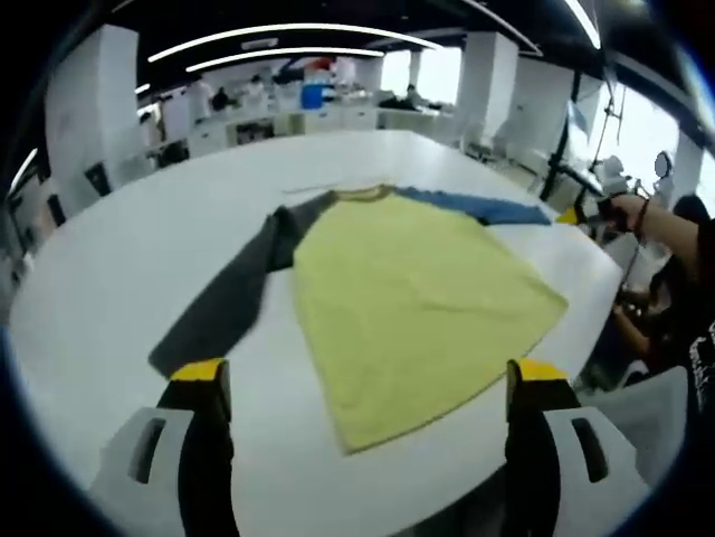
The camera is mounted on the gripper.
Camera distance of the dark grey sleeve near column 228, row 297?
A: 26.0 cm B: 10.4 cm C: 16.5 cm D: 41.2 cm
A
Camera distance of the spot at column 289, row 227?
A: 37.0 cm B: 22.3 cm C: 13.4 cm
A
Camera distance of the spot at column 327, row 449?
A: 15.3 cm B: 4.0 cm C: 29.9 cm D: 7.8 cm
A
